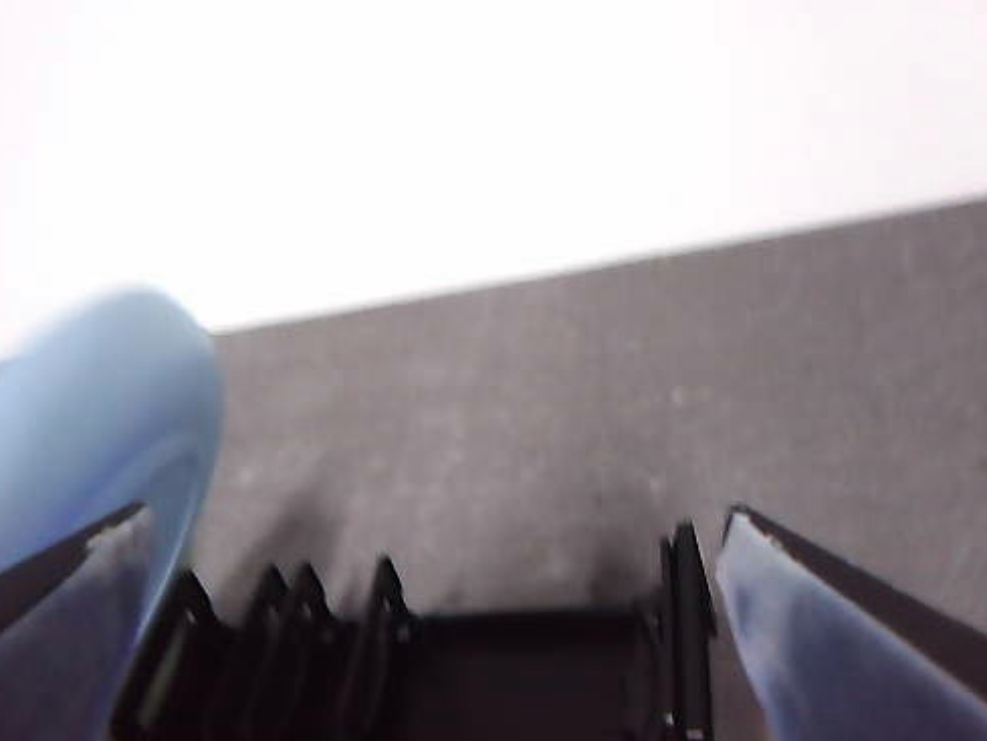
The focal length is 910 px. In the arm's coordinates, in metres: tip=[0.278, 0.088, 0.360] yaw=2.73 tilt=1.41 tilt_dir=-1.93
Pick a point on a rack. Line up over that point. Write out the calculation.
Rack: pixel (545, 677)
Going straight down, the gripper lands: below the image
Gap right in the image ≈ -0.026 m
Gap up in the image ≈ 0.241 m
Image right, in the arm's axes = (cos(yaw), sin(yaw)) = (cos(2.73), sin(2.73)) = (-0.916, 0.400)
Image up, in the arm's axes = (-sin(yaw), cos(yaw)) = (-0.400, -0.916)
Move = gap right × image right + gap up × image up = -0.026 × (-0.916, 0.400) + 0.241 × (-0.400, -0.916) = (-0.073, -0.231) m
Goal = tip + move = (0.278, 0.088) + (-0.073, -0.231) = (0.205, -0.143) m
Length of the move = √((-0.073)² + (-0.231)²) = 0.242 m
Lined up already (within 0.02 m)? 0.242 ≥ 0.02, so no
